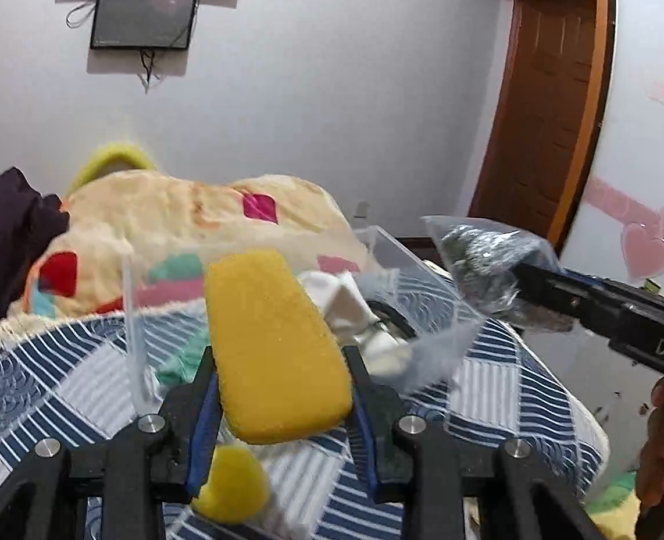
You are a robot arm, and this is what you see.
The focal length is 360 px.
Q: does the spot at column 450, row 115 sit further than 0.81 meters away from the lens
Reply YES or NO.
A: YES
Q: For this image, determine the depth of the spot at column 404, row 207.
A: Looks like 2.20 meters.
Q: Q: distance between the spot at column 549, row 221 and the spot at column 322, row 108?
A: Just about 1.43 meters.
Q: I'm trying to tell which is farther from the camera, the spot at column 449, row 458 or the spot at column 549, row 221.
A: Farther: the spot at column 549, row 221
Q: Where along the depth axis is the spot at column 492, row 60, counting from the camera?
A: It's 1.95 meters away.
